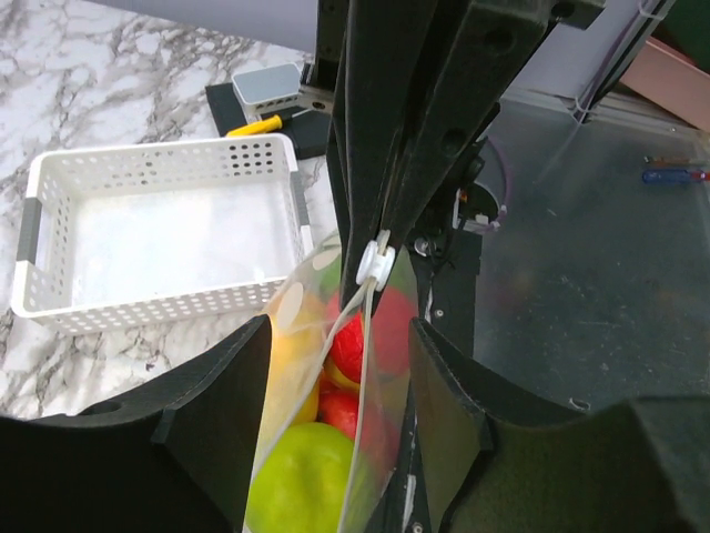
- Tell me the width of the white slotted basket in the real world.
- For the white slotted basket, the width is 298 mm.
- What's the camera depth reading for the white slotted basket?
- The white slotted basket has a depth from the camera of 555 mm.
